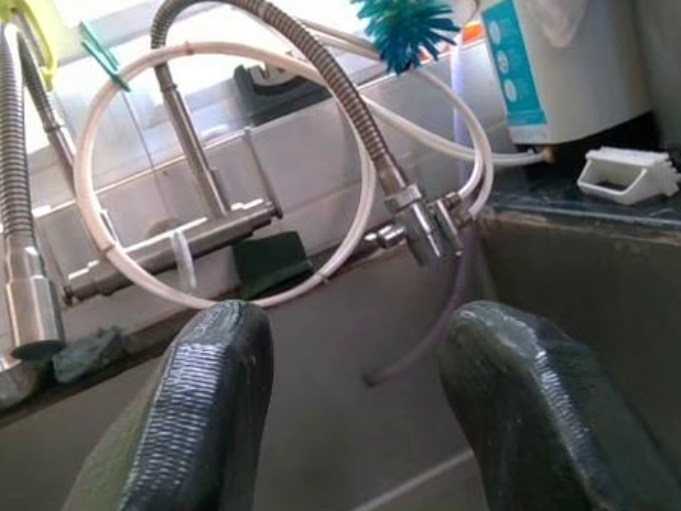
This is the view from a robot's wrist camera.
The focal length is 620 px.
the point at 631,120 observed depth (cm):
48.2
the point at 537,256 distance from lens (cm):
46.4
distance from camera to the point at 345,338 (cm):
52.4
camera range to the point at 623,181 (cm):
40.4
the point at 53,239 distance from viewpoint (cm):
48.9
